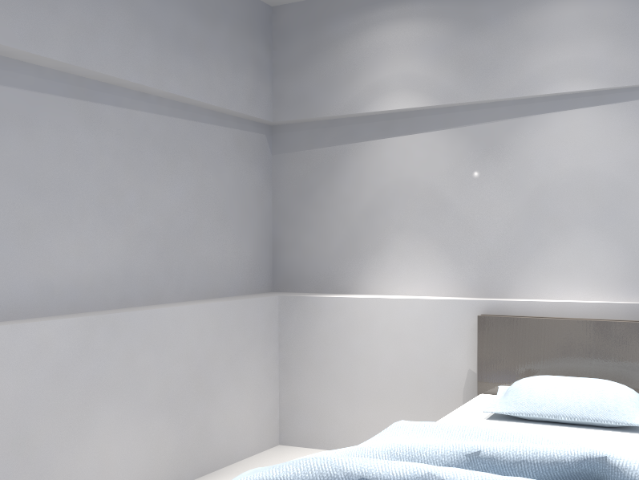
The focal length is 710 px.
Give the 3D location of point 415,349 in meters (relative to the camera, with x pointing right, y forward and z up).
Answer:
(0.54, 4.00, -0.61)

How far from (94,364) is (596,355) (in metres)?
2.38

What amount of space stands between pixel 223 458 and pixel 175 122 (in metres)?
1.85

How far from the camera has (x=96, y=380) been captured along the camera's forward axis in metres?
3.19

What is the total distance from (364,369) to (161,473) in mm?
1260

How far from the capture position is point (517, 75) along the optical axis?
3838 millimetres

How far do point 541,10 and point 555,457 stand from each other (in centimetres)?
256

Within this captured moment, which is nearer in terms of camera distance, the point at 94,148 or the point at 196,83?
the point at 94,148

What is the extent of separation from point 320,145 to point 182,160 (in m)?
0.98

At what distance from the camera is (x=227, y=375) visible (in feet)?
12.9

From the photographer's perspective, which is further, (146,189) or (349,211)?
(349,211)

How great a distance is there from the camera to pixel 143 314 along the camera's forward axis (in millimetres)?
3426

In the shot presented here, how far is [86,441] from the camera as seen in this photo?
3.14 metres

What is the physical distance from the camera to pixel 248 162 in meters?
4.48

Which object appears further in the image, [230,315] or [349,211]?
[349,211]

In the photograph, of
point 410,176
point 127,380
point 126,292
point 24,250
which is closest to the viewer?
point 24,250

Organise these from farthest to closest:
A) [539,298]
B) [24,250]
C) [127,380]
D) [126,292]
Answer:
[539,298], [126,292], [127,380], [24,250]

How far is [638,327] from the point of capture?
340cm

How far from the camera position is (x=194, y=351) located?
3718 mm

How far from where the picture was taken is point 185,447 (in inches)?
144

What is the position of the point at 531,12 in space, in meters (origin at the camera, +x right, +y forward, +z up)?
(1.15, 3.80, 1.23)

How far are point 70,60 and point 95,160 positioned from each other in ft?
1.63

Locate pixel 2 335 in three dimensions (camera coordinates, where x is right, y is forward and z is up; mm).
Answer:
(-1240, 2803, -374)
